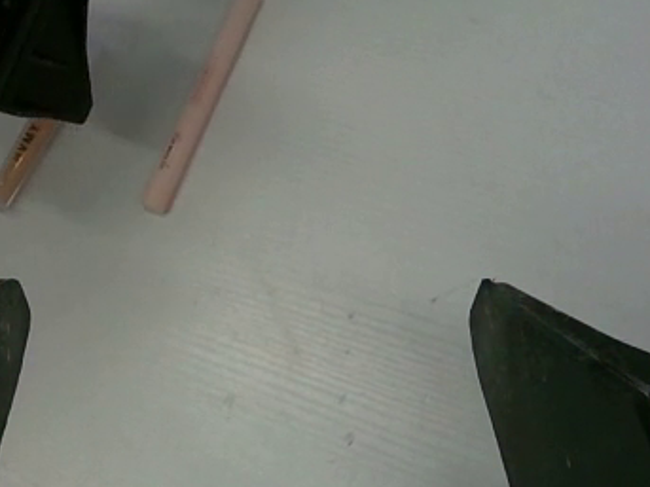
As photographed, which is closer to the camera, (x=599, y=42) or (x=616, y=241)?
(x=616, y=241)

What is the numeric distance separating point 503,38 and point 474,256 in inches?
4.36

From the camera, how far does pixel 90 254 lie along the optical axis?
34.9cm

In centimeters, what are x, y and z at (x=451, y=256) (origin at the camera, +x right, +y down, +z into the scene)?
(5.4, 0.5, 33.2)

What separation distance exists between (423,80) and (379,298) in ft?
0.357

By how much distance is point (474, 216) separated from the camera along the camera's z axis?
0.337 metres

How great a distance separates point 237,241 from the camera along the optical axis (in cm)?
34.4

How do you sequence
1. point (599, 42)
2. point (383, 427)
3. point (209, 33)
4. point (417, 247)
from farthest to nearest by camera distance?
point (209, 33)
point (599, 42)
point (417, 247)
point (383, 427)

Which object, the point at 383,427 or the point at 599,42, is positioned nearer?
the point at 383,427

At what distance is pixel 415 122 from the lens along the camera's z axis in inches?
13.95

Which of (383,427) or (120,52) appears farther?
(120,52)

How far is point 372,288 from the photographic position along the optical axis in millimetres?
331

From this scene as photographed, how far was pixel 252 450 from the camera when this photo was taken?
1.032 feet

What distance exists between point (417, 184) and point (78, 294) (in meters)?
0.165

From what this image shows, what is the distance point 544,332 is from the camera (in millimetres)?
116

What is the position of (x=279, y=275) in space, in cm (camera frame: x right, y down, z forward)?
(-2.1, 1.4, 33.7)

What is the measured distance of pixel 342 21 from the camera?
0.375 meters

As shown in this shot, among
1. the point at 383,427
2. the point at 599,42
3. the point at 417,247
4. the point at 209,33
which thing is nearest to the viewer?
the point at 383,427

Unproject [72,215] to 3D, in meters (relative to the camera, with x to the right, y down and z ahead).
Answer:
(-0.124, -0.014, 0.356)

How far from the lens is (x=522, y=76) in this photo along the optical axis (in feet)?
1.169

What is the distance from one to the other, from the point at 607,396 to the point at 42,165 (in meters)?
0.328

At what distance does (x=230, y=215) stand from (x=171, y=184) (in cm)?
3.3

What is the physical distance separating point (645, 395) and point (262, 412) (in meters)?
0.242
